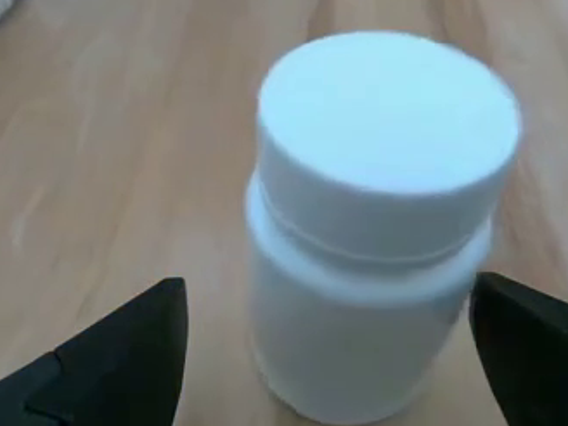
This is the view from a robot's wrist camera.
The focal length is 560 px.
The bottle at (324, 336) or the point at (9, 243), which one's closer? the bottle at (324, 336)
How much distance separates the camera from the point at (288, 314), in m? around 0.100 metres
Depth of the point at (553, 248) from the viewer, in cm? around 16.5 centimetres
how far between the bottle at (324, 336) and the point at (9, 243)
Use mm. around 103 millimetres
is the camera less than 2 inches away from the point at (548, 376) no
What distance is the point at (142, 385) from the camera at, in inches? around 3.2 inches
